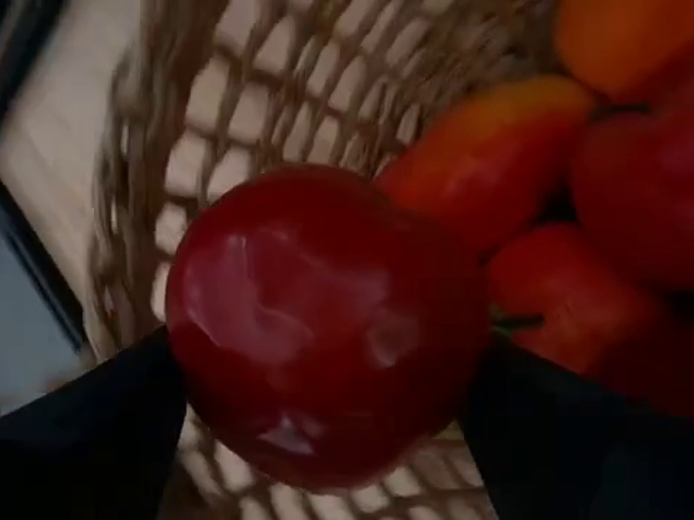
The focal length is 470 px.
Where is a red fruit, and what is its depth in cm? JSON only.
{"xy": [328, 301], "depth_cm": 7.7}
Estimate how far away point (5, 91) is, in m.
0.432
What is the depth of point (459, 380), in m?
0.084
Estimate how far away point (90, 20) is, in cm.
38.0
